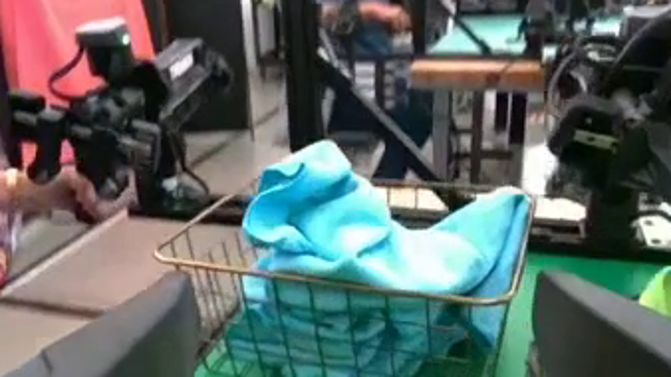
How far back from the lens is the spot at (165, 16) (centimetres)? 421.0 cm
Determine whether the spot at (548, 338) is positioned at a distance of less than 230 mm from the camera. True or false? true
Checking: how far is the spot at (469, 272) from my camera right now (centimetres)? 50.9 cm
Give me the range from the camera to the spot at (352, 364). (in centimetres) 51.7 cm
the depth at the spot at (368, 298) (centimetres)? 47.6 cm
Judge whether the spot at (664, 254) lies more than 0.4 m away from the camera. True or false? true
